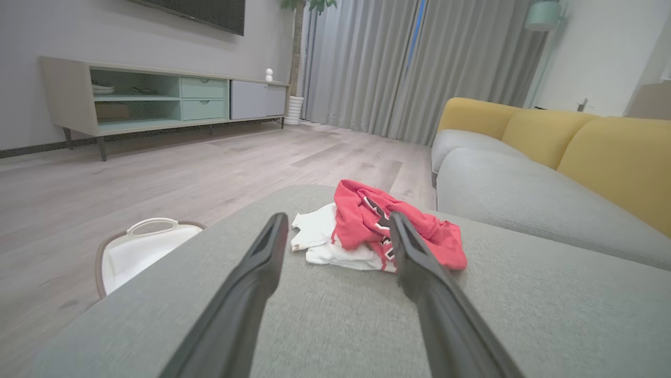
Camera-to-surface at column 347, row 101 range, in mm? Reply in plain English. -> Around 3745 mm.
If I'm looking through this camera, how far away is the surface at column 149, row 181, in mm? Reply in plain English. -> Around 1264 mm.
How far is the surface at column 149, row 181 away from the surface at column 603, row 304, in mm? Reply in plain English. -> ~1601 mm
